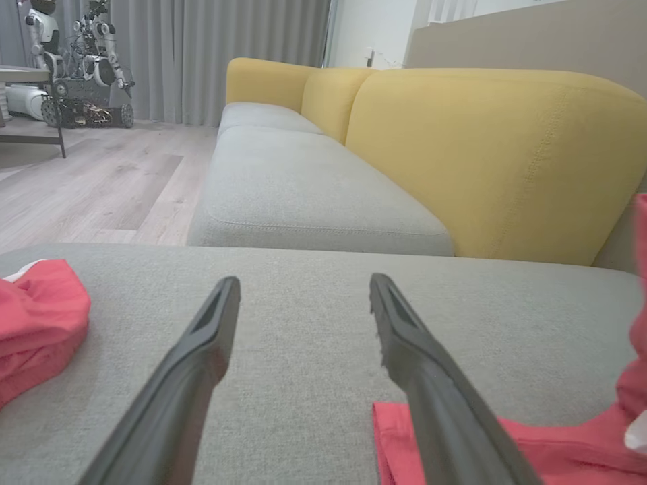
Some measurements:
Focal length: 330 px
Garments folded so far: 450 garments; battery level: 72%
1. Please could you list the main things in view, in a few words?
Sofa, pinkish-red cloth, gripper fingers, curtains, robots, part of a table
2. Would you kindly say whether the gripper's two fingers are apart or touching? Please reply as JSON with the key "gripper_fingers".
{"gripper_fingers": "apart"}
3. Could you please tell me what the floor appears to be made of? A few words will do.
Light wood or wood-look planks
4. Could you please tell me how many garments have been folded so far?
450 garments
5. Find the real distance, not the image one, between the spot at (x=448, y=28) and the yellow backrest at (x=498, y=162).
about 102.0 cm
